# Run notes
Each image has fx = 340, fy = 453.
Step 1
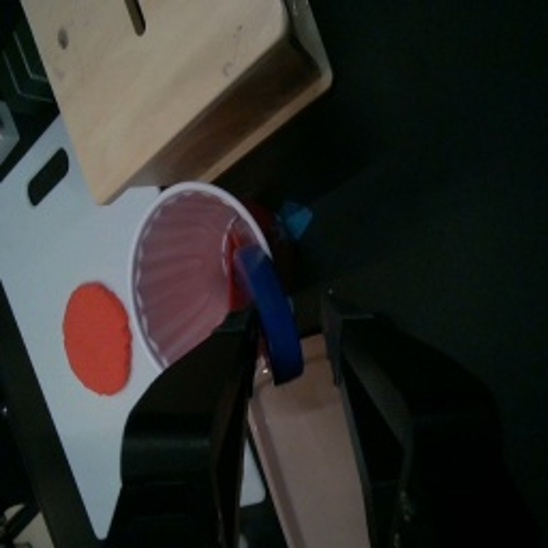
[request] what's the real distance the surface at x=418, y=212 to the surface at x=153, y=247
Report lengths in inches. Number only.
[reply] 7.4
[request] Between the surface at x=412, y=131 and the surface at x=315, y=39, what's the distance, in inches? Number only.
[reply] 3.4
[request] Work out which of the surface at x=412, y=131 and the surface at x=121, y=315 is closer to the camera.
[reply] surface at x=412, y=131
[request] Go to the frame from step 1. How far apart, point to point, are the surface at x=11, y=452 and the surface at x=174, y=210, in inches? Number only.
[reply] 18.9
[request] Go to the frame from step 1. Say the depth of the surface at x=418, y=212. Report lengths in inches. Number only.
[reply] 9.6
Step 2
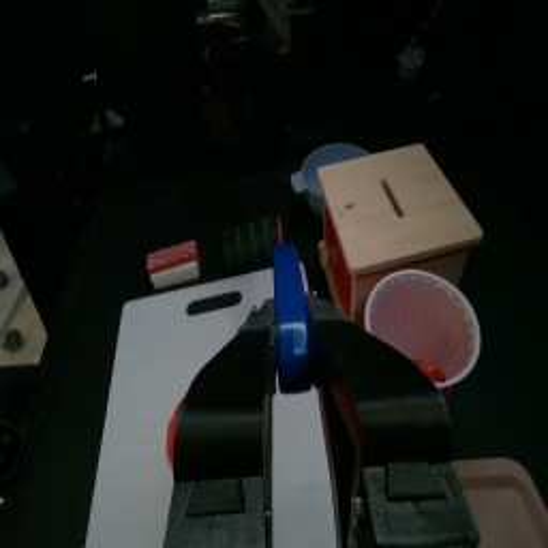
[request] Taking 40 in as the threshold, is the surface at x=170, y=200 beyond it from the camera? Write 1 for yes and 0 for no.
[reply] 0
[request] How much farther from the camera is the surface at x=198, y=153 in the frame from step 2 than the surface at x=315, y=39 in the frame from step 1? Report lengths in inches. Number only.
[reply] 18.0
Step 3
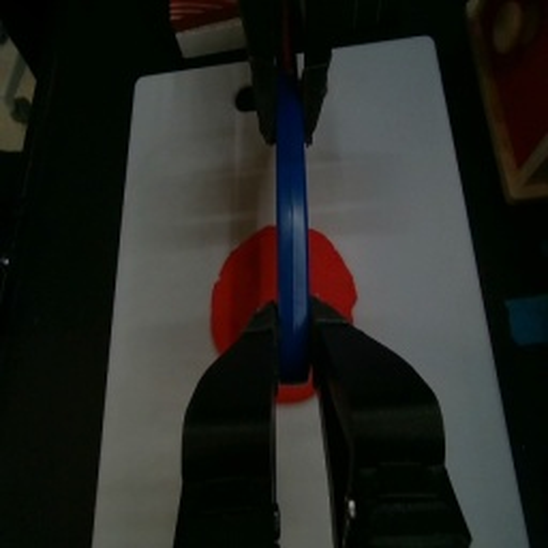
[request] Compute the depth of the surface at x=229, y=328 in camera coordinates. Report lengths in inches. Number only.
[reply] 9.4
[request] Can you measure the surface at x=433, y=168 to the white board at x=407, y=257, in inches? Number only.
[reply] 2.5
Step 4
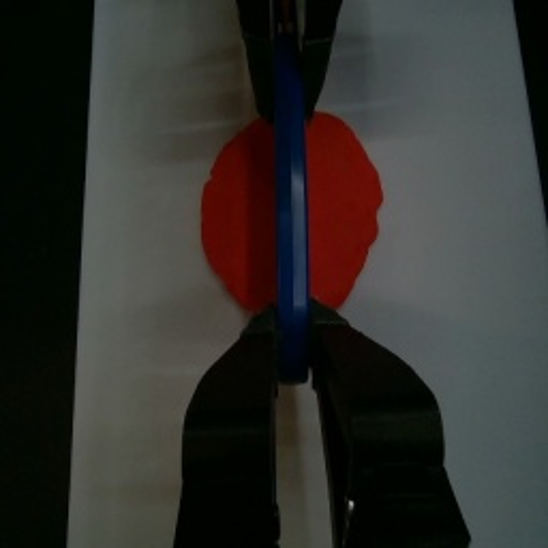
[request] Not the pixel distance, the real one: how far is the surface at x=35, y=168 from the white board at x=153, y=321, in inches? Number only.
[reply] 5.0
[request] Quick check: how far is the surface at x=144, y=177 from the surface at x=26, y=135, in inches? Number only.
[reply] 3.9
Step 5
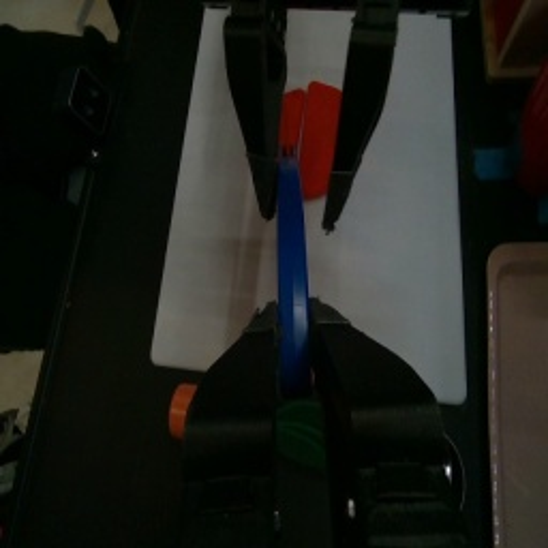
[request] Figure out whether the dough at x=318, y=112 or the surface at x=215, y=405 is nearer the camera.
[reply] surface at x=215, y=405
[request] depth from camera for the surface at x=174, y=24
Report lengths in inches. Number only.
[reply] 16.3
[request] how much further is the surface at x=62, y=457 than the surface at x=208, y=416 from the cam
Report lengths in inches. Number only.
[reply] 8.9
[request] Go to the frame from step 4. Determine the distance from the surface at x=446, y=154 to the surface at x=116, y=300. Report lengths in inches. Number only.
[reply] 8.3
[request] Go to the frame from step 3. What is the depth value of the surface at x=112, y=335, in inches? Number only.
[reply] 10.1
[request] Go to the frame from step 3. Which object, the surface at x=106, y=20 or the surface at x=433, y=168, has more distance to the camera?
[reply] surface at x=106, y=20
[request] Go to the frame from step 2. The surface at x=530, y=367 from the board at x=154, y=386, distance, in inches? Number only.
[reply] 17.7
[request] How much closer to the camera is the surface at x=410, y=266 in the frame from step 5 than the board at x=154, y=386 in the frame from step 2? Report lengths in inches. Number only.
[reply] 5.1
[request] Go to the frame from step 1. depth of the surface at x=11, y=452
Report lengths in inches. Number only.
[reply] 19.1
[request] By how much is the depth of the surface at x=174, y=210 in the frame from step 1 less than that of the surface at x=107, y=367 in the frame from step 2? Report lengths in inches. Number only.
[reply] 9.5
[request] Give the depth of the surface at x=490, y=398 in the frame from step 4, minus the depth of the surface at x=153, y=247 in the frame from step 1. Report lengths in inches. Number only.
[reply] -1.7
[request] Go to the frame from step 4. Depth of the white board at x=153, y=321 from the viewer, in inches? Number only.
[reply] 8.0
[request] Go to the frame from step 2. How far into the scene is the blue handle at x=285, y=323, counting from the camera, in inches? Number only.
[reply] 4.7
